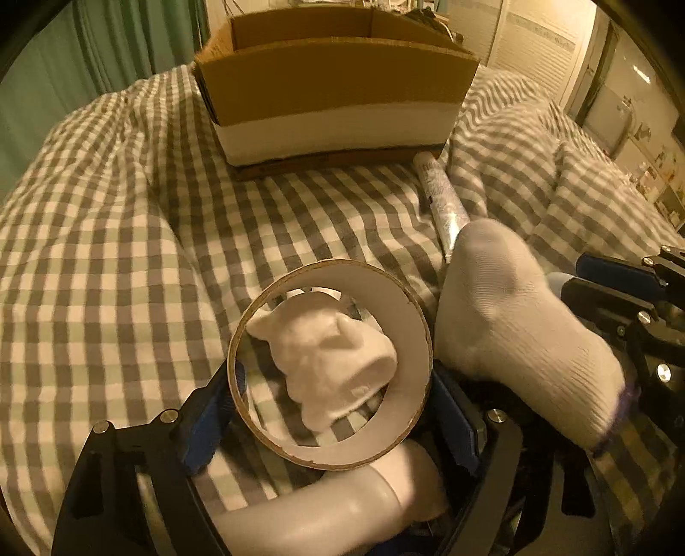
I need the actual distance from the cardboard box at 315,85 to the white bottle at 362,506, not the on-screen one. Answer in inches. roughly 8 in
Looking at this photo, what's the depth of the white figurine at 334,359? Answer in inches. Its depth is about 4 in.
